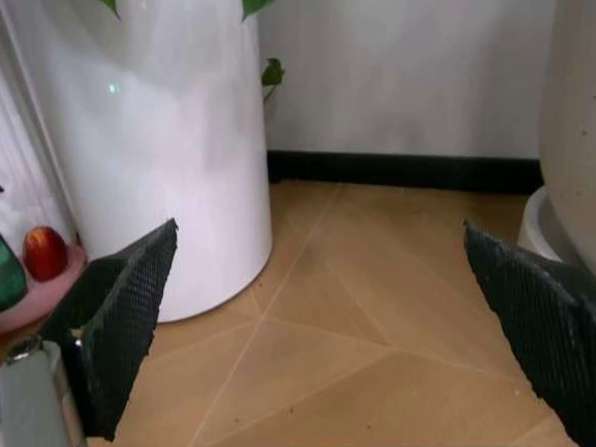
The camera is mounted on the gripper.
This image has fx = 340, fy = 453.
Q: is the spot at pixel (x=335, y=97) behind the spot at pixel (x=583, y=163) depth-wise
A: Yes
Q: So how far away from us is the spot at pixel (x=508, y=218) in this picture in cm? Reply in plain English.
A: The spot at pixel (x=508, y=218) sits 65.6 cm from the camera.
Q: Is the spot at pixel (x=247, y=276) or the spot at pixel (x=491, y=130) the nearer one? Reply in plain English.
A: Of the spot at pixel (x=491, y=130) and the spot at pixel (x=247, y=276), the one nearer the lens is the spot at pixel (x=247, y=276).
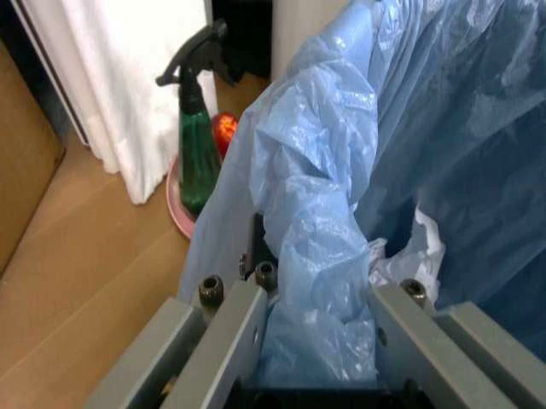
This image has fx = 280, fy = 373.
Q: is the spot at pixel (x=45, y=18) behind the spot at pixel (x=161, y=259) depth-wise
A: No
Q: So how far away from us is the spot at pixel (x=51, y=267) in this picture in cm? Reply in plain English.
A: The spot at pixel (x=51, y=267) sits 41.3 cm from the camera.
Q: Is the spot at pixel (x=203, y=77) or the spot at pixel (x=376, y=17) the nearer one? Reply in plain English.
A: Of the spot at pixel (x=376, y=17) and the spot at pixel (x=203, y=77), the one nearer the lens is the spot at pixel (x=376, y=17).
